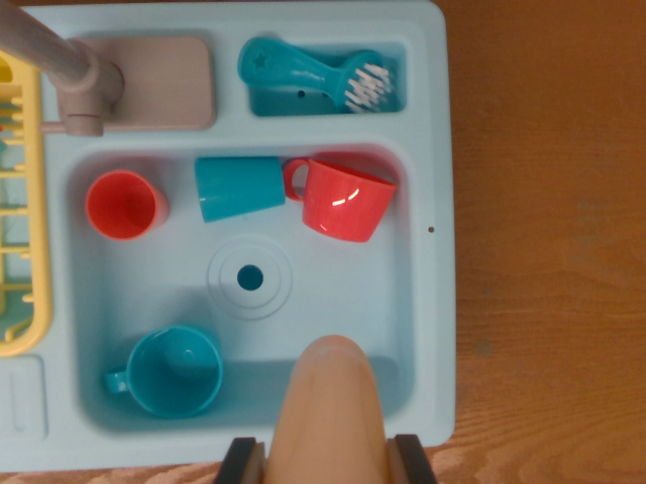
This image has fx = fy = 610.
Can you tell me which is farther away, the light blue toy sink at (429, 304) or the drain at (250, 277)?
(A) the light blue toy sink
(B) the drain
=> B
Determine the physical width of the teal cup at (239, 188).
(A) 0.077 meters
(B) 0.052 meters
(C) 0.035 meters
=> C
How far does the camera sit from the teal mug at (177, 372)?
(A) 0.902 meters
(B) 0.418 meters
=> B
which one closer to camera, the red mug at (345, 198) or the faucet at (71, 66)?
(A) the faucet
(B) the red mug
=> A
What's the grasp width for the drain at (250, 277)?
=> 0.018 meters
